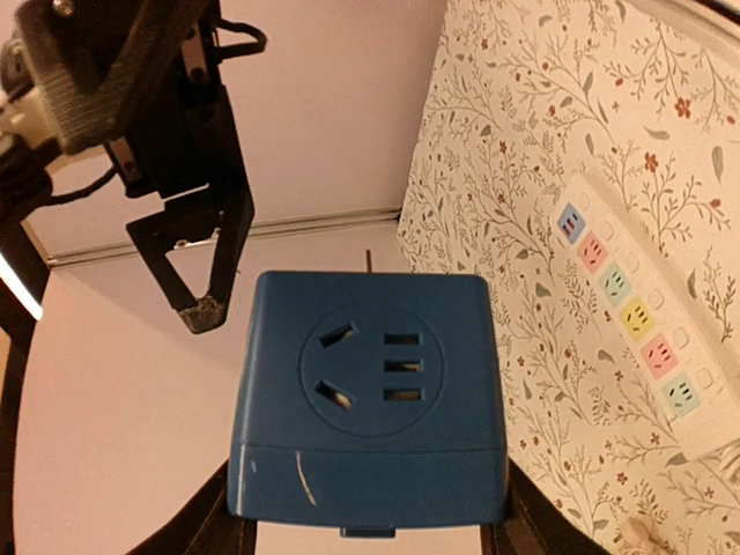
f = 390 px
In this picture, how far from the camera is the point at column 66, row 134? Answer in cm. Leave out the unit.
6.3
In this picture, how far from the camera is the power strip at column 630, row 312? Answer in cm. Leave out the unit.
31.3
In this picture, how far from the camera is the plug at column 368, row 399? Answer in cm. Leave out the unit.
7.9
In this picture, how far from the camera is the point at column 527, row 322? Answer in cm. Leave out the unit.
52.4
In this picture, how far from the camera is the point at column 638, row 157? Answer in cm. Leave out the unit.
30.5
In this picture, how far from the camera is the point at column 630, row 250? Answer in cm. Leave out the unit.
30.5
What's the z-distance of the point at column 567, row 245 from the camera? Answer in cm. Leave out the unit.
39.0
Would you say the point at column 428, row 489 lies more than 5cm from where the camera is? (yes/no)
yes
